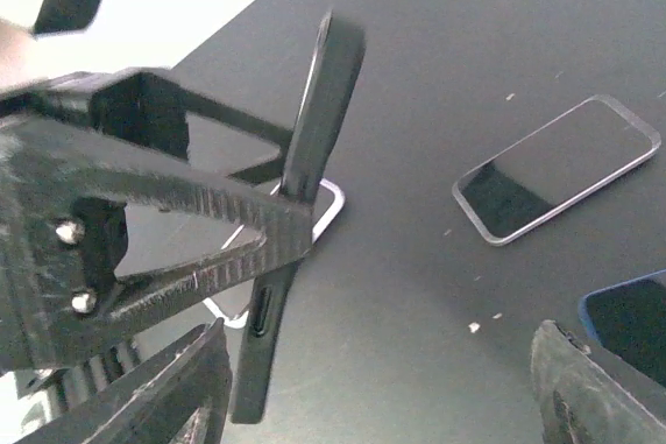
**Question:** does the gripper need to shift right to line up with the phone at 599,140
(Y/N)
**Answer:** Y

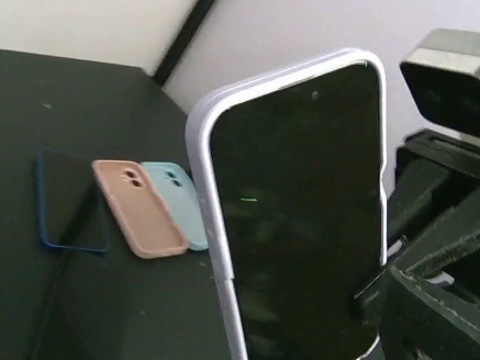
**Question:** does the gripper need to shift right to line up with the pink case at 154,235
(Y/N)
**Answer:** N

